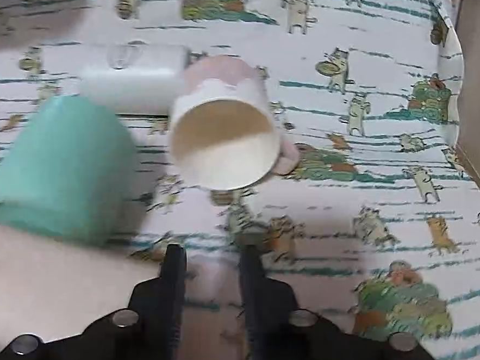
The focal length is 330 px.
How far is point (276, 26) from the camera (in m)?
0.348
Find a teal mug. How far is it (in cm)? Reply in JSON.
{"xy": [61, 182], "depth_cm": 17.1}
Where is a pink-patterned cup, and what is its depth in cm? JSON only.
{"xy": [226, 141], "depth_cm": 28.2}
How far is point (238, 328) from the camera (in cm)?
17.9
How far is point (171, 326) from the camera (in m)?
0.079
